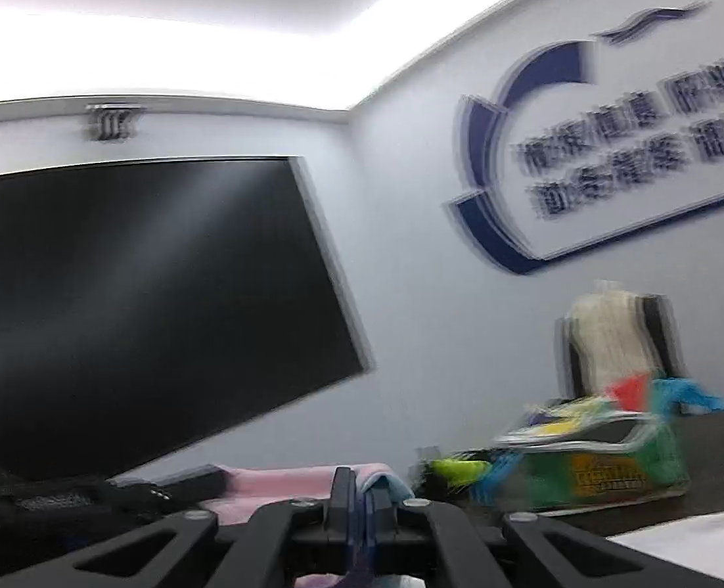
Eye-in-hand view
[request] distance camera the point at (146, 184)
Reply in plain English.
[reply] Maybe 7.4 ft.
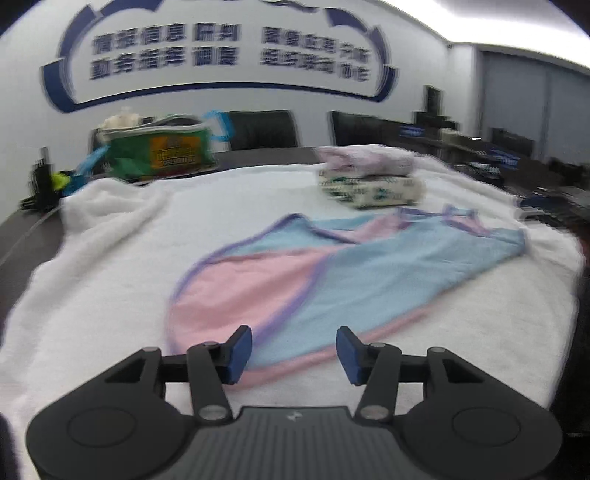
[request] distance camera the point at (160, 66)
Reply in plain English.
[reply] Maybe 5.7 ft.
